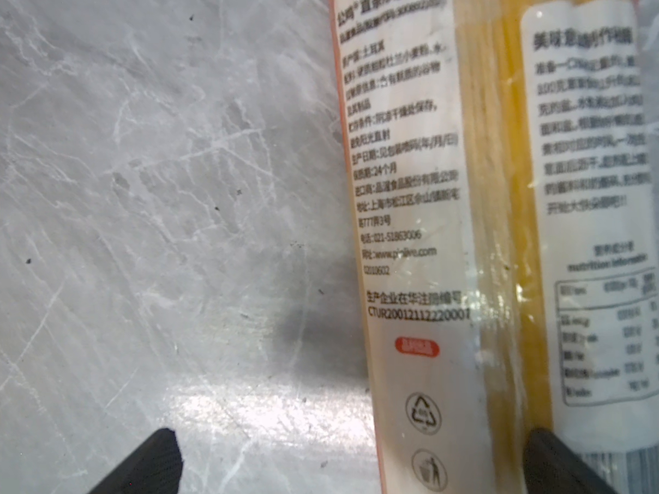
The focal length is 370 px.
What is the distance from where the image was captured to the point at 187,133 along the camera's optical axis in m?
0.137

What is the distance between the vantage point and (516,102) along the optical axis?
3.38 inches

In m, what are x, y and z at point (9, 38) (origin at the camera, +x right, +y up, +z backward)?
(-0.122, 0.075, -0.149)

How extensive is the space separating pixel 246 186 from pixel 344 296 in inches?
2.01

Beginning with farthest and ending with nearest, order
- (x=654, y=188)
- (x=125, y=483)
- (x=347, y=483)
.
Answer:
1. (x=347, y=483)
2. (x=654, y=188)
3. (x=125, y=483)

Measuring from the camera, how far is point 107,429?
0.501ft

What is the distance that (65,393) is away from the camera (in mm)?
155

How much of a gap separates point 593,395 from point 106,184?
0.169m

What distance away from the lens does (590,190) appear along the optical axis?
84 mm

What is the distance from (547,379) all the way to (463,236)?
0.039 metres

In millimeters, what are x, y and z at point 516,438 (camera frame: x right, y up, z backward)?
(48, -46, -91)

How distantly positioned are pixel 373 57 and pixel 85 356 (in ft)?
0.487

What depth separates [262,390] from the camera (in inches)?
5.46

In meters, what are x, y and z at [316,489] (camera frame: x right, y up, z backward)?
(-0.004, -0.083, -0.138)

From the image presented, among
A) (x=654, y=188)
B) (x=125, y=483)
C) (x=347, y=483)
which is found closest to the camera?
(x=125, y=483)

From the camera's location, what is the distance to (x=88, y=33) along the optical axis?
142mm

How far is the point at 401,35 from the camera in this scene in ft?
0.308

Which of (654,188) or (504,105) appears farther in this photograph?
(654,188)

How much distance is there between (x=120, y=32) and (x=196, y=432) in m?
0.142

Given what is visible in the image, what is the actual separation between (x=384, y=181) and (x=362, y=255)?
23mm

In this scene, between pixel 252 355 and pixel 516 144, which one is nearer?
pixel 516 144

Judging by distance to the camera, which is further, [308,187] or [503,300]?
[308,187]

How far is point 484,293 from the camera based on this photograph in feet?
0.299
